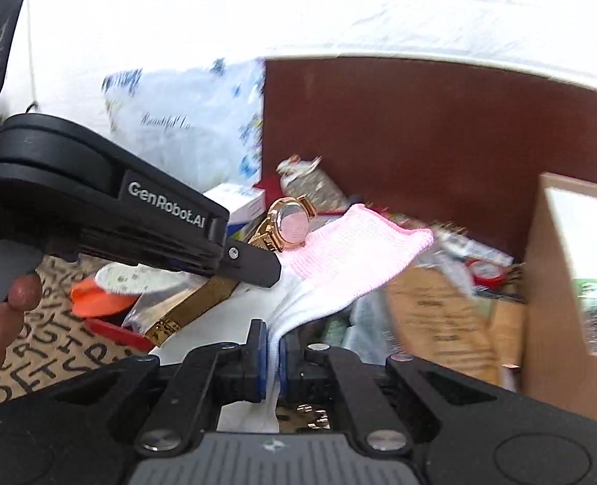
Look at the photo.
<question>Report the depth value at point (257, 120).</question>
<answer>572 millimeters</answer>
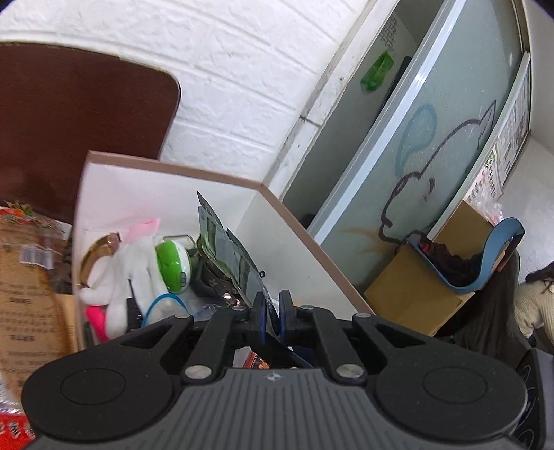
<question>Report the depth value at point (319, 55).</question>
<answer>341 millimeters</answer>
